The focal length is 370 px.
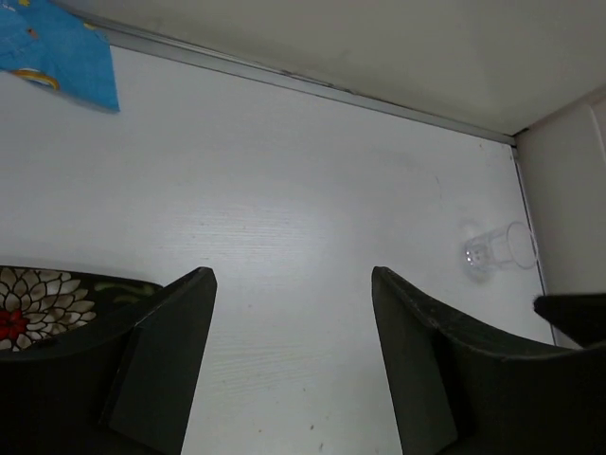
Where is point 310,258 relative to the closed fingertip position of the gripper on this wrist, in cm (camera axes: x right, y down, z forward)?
(1.2, 2.0, 37.5)

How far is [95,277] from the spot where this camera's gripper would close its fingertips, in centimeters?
31.2

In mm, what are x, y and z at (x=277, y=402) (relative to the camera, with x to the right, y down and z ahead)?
(-34, 209, 455)

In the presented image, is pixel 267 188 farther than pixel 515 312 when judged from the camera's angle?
No

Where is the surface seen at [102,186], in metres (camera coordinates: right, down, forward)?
(-0.233, -0.053, 0.421)

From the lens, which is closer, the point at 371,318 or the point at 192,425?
the point at 192,425

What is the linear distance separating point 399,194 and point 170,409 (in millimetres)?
584

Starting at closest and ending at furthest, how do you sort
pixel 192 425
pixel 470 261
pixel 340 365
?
pixel 192 425, pixel 340 365, pixel 470 261

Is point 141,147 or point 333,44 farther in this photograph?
point 333,44

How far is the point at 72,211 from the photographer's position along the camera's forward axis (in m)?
0.40

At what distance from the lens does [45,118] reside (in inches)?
16.17

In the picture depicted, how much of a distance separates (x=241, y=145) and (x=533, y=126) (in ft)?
2.39

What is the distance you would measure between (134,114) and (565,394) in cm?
51.0

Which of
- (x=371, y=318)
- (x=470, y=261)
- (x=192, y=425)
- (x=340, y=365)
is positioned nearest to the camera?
(x=192, y=425)

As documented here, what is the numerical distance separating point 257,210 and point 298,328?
16.7 centimetres

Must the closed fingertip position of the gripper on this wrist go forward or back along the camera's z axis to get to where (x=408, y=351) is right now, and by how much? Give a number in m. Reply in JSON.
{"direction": "back", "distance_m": 0.053}

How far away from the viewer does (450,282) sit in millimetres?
645

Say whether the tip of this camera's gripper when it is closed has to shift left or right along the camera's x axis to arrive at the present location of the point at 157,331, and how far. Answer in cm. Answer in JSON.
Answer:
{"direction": "left", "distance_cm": 3.2}

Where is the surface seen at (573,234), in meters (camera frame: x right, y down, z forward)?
(0.570, 0.004, 0.781)

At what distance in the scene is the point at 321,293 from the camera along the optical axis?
520mm

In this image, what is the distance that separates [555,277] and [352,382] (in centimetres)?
58.0

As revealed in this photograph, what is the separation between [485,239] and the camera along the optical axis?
0.70 metres

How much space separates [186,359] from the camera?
114 millimetres

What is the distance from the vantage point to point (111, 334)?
3.17 inches

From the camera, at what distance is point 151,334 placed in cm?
8.9

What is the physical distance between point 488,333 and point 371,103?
25.30 inches

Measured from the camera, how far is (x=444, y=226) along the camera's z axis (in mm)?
675
